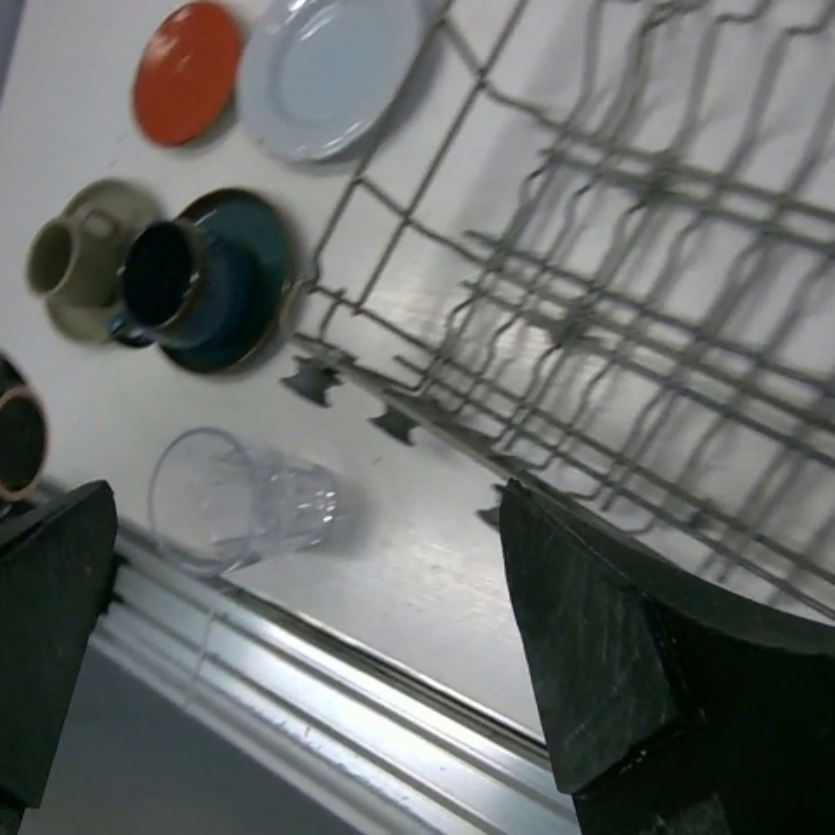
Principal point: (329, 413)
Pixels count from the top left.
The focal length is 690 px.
camera frame is x right, y down, z forward. where is the cup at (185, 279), in cm?
-10.1, -9.5, 48.2
